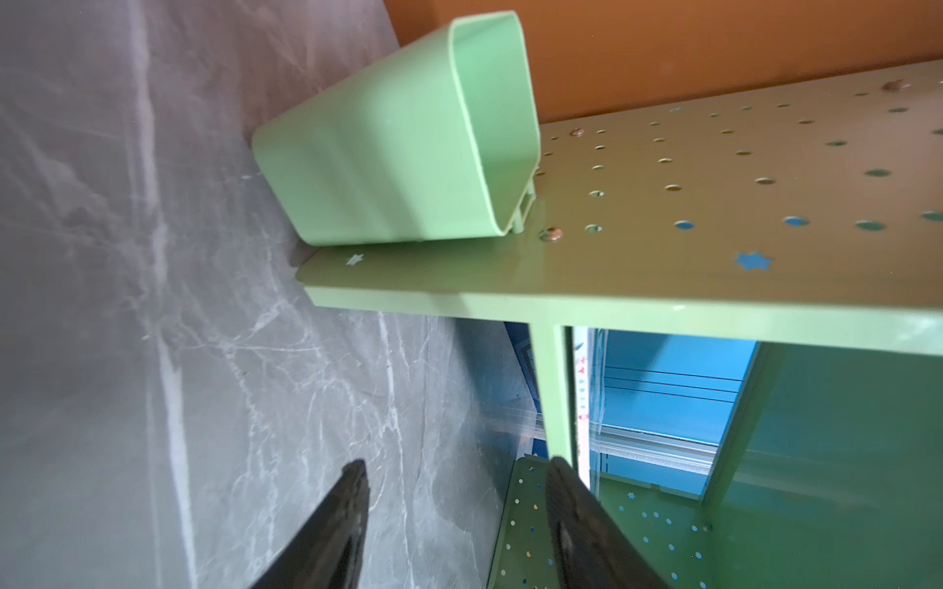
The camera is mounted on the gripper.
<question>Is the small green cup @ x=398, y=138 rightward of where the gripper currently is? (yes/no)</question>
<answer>no</answer>
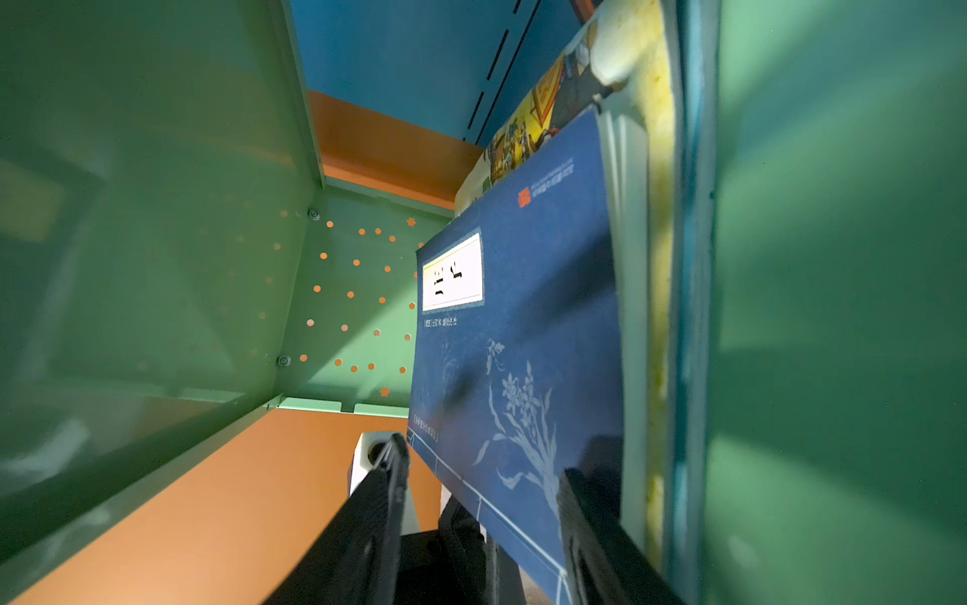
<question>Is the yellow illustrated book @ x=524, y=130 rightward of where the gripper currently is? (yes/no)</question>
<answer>yes</answer>
